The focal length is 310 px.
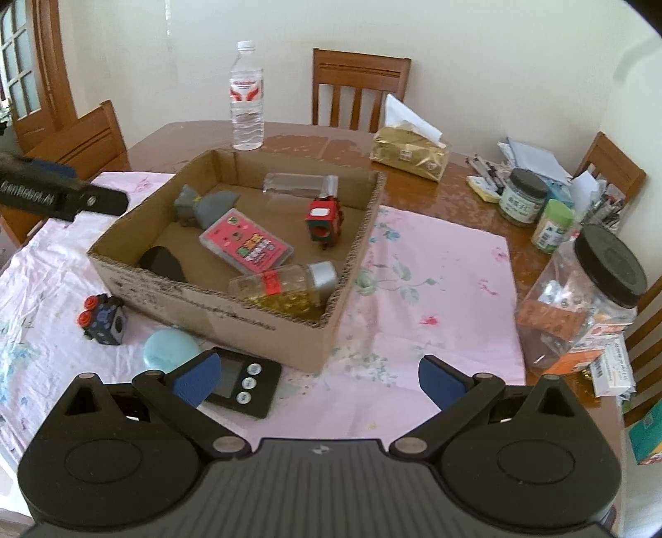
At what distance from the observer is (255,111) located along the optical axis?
0.50 meters

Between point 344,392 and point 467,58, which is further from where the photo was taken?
point 467,58

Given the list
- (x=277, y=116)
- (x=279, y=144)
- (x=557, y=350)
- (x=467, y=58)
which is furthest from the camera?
(x=277, y=116)

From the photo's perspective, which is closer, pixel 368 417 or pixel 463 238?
pixel 368 417

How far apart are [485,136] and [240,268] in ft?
4.21

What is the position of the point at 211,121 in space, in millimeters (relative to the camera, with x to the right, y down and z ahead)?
(-286, -417, 676)

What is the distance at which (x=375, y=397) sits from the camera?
248 millimetres

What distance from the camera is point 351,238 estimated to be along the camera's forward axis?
361 mm

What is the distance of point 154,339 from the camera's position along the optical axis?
0.801 ft

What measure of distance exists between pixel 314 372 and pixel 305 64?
1272mm

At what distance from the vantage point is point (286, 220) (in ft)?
1.26

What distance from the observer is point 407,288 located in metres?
0.33

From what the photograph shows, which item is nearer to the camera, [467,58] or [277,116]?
[467,58]

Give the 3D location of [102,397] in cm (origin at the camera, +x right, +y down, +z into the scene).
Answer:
(-6.0, 3.1, 6.4)

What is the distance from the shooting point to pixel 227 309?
0.22 metres

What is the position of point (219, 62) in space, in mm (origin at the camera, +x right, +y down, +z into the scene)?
(-471, -1010, 1076)

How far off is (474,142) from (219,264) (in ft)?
4.17

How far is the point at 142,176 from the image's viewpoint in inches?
18.82

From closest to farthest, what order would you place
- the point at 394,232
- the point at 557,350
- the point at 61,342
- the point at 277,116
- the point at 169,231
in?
1. the point at 557,350
2. the point at 61,342
3. the point at 169,231
4. the point at 394,232
5. the point at 277,116

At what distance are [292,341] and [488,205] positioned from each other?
1.413 ft

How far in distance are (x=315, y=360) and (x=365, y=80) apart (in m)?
1.17

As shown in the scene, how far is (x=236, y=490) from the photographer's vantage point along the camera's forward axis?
4.2 cm

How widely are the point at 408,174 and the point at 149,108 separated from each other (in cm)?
154.4
